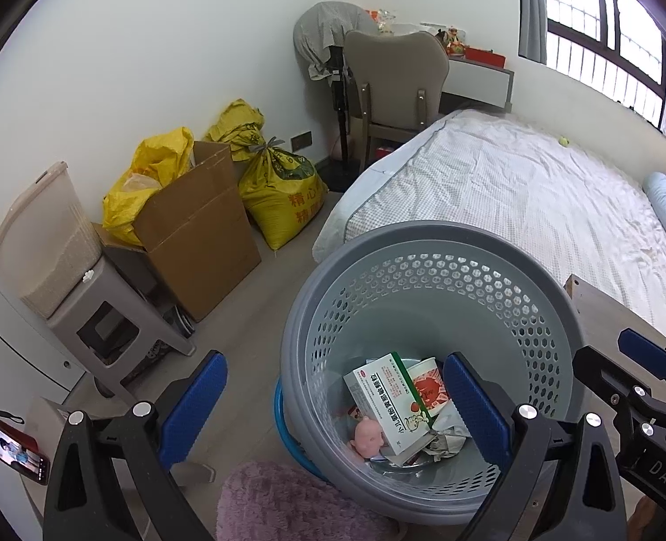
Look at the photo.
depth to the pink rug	0.236 m
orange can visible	false
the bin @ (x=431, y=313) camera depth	0.330 m
